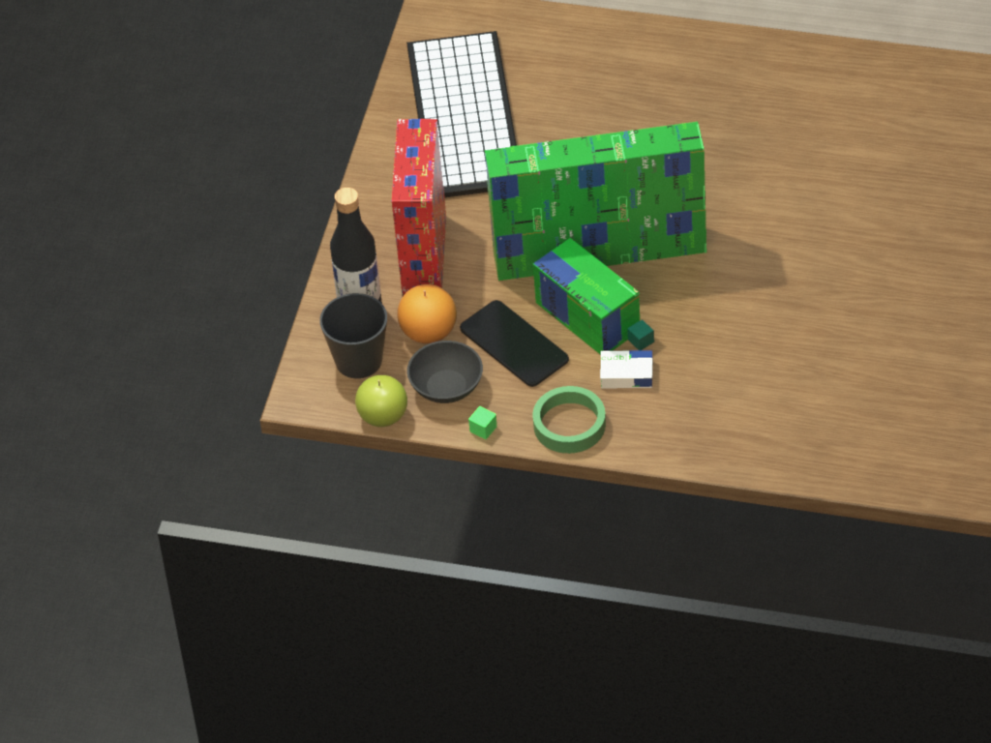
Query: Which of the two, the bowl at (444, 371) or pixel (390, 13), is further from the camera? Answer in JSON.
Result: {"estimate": "pixel (390, 13)"}
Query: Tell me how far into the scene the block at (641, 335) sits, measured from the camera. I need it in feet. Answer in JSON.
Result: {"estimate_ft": 17.4}
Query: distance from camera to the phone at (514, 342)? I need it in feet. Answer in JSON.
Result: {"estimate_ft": 17.4}
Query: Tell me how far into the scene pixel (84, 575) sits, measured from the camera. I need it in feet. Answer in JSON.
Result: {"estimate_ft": 19.7}
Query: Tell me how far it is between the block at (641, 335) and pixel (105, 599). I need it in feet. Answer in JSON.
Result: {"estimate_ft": 3.6}
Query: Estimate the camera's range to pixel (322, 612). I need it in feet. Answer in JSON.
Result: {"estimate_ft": 16.2}
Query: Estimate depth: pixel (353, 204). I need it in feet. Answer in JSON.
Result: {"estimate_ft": 17.1}
